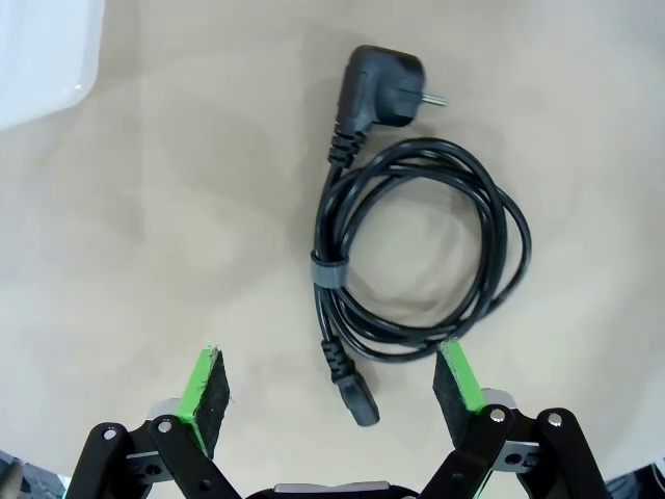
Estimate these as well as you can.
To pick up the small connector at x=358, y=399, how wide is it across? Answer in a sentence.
It measures about 1.8 centimeters.
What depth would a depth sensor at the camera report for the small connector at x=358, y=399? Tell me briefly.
Roughly 22.5 centimeters from the viewpoint.
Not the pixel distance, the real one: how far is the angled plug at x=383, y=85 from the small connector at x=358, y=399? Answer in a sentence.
My estimate is 18.0 centimeters.
